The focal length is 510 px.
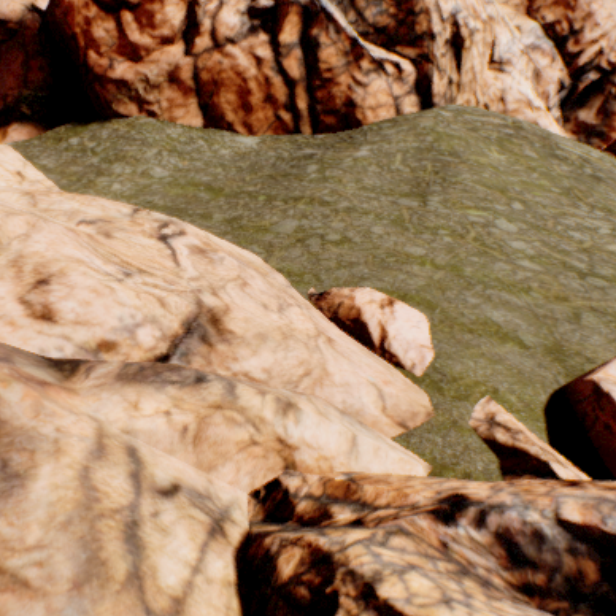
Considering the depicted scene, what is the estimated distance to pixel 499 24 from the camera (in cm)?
4692

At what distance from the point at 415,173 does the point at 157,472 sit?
2292 centimetres

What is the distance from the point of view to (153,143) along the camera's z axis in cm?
2885

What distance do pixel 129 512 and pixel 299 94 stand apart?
106 feet

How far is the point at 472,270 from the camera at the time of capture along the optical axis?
1788 centimetres

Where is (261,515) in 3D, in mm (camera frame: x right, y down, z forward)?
(-644, 2668, 6619)

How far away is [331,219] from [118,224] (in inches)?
401

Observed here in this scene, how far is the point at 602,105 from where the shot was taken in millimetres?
55168

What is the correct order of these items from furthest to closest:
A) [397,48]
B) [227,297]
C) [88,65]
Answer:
[397,48] > [88,65] > [227,297]

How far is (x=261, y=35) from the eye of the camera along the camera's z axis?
31549 mm

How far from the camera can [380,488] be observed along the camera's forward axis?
20.4 feet

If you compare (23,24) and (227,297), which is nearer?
(227,297)

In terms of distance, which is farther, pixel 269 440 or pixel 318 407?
pixel 318 407

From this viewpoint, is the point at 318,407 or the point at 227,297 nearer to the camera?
the point at 318,407

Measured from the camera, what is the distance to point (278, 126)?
3338 cm

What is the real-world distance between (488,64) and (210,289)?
4473 centimetres

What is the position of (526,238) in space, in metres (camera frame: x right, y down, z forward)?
(8.11, -2.67, 20.84)

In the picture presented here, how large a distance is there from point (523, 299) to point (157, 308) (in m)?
11.5

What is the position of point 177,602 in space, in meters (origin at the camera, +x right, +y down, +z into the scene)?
(-1.18, 2.60, 4.44)

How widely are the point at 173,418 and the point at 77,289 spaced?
3.56 m

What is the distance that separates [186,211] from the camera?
73.1 feet

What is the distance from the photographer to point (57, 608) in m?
3.74

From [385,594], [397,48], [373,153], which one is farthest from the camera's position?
[397,48]
